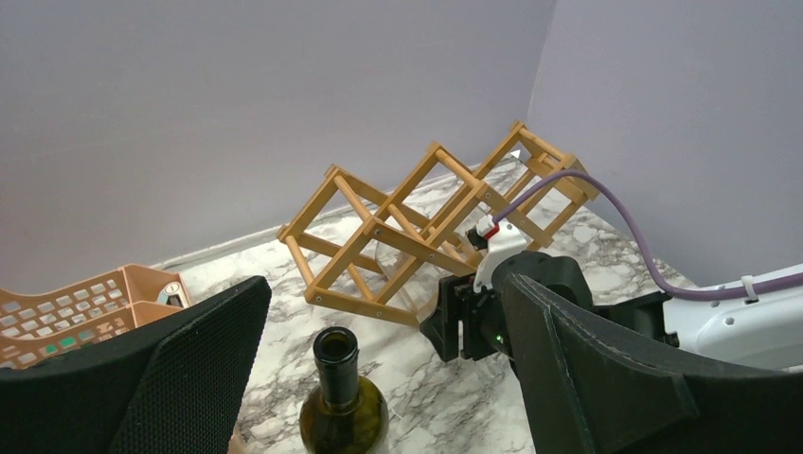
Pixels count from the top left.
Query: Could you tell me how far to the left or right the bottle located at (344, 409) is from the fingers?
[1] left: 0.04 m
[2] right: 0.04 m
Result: [1] left: 0.04 m
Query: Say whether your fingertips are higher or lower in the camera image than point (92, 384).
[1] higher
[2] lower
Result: [1] higher
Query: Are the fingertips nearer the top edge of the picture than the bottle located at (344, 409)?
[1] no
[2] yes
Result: [2] yes
